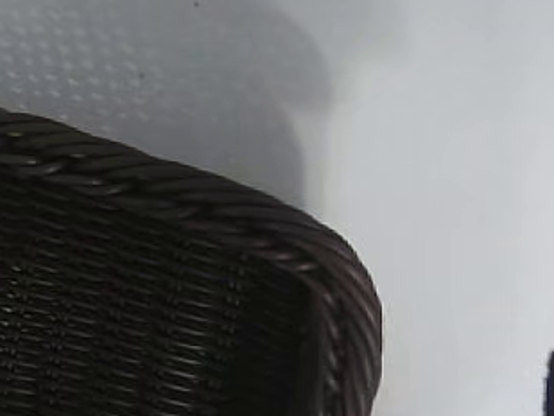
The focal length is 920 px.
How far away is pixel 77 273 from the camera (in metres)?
0.35

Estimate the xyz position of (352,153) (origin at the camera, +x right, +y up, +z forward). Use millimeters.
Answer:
(27, 20, 332)

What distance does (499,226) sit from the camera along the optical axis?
0.32 m

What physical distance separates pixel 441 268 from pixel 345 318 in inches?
4.08

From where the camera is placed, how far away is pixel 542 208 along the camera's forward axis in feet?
1.04

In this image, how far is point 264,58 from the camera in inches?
13.35

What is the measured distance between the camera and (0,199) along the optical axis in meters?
0.36

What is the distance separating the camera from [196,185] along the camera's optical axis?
23.7 cm

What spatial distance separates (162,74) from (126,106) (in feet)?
0.06

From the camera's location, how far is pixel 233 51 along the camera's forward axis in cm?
34.2

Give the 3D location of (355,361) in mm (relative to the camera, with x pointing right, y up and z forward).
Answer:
(20, -38, 231)

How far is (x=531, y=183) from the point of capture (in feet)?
1.05

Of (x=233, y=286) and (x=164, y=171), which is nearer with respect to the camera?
(x=164, y=171)

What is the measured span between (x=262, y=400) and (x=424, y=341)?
2.46 inches

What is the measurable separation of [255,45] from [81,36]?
7.0 centimetres

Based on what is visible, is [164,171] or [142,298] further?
[142,298]

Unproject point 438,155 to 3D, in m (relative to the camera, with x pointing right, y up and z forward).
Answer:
(0.057, 0.019, 0.326)

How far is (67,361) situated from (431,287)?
0.14 metres

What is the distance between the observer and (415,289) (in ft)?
1.07

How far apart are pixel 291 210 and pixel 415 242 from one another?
0.10 m
